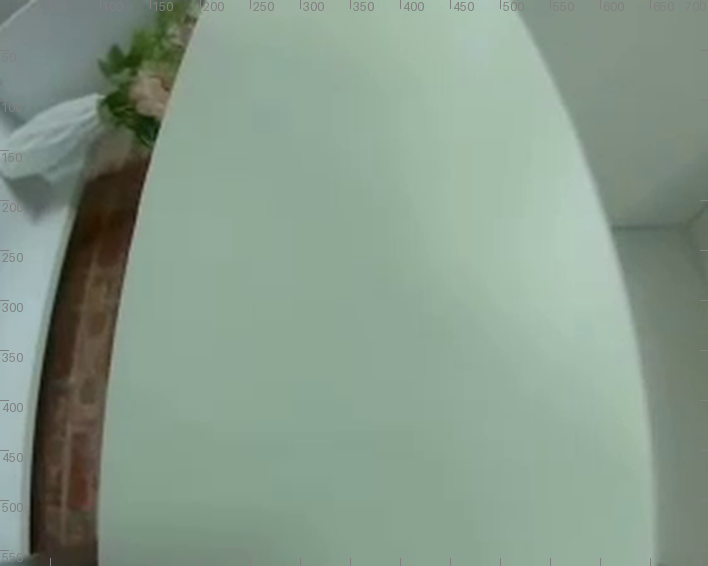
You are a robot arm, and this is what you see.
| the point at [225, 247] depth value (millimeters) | 75 |
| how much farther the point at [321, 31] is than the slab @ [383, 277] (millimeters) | 34 |
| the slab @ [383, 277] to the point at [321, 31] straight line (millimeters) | 83 |
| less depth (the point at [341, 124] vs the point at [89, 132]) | point at [341, 124] |
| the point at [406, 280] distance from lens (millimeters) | 71 |
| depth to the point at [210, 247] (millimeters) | 75 |
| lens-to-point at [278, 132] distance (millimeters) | 89 |
